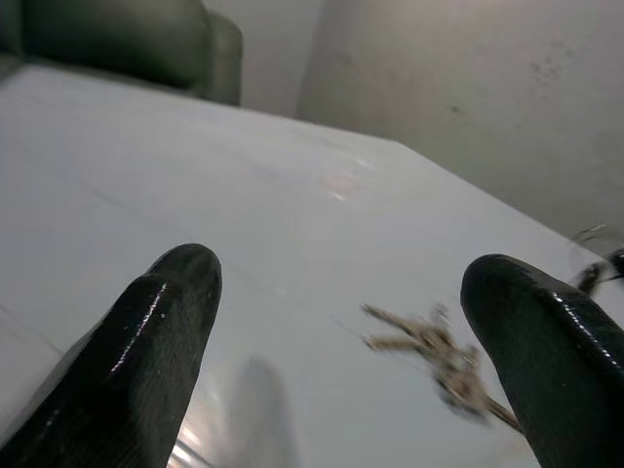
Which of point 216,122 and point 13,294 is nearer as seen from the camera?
point 13,294

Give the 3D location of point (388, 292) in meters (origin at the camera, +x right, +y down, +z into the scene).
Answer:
(0.052, 0.046, 0.297)

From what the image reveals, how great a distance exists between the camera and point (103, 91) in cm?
64.2

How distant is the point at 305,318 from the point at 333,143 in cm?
58.1

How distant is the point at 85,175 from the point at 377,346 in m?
0.275

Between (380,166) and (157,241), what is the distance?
1.699 feet

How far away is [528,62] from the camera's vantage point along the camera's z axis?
965 mm

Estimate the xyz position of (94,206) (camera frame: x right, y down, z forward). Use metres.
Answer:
(-0.164, -0.018, 0.287)

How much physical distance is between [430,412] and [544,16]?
1067mm

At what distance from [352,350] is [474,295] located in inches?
5.41

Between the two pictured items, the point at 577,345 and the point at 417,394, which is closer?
the point at 577,345

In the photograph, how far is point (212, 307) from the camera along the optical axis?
0.095 meters

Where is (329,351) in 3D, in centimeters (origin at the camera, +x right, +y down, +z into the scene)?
(0.5, 6.6, 21.7)

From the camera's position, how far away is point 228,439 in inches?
5.95

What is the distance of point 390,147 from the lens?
0.891 meters

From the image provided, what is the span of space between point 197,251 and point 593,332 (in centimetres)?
8.1

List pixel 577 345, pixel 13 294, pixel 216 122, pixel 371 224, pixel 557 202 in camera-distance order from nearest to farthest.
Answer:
pixel 577 345, pixel 13 294, pixel 371 224, pixel 216 122, pixel 557 202

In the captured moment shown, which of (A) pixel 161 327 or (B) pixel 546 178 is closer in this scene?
(A) pixel 161 327

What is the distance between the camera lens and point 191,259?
3.51 inches

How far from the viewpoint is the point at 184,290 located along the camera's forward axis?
76 millimetres

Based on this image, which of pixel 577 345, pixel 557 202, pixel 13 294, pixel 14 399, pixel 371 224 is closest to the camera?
pixel 577 345

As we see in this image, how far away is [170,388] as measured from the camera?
7.0 centimetres

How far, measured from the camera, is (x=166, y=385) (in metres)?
0.069
